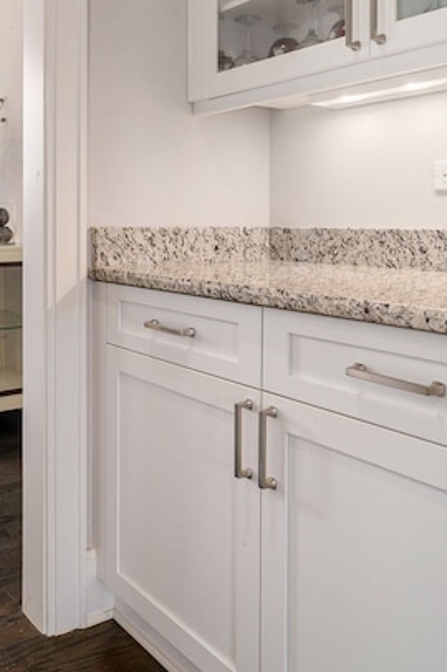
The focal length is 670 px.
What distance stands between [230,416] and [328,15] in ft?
3.06

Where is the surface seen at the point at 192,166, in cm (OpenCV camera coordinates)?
(-9, -47, 180)

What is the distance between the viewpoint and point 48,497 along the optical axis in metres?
1.65

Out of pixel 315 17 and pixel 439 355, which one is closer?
pixel 439 355

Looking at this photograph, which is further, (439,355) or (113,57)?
(113,57)

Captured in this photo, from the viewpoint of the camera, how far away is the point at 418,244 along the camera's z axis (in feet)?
5.45

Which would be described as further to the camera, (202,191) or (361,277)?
(202,191)

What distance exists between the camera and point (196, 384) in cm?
139

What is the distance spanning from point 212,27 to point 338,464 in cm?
114

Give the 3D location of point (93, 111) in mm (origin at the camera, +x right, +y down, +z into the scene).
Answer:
(-318, -556, 1557)

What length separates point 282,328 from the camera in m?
1.19

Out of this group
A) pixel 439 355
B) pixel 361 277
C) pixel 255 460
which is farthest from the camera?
pixel 361 277

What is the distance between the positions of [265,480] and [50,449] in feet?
2.03

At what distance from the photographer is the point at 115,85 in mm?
1589

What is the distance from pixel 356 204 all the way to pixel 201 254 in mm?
425

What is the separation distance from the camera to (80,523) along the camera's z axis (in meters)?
1.71

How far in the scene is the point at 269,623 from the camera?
1297 mm

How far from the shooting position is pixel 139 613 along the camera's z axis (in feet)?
5.40

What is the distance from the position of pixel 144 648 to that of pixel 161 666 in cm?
7

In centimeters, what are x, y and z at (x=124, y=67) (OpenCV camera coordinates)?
(-25, -69, 160)

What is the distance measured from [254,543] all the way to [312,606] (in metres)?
0.14

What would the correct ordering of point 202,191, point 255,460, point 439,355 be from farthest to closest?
1. point 202,191
2. point 255,460
3. point 439,355

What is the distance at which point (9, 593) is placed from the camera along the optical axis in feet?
6.18
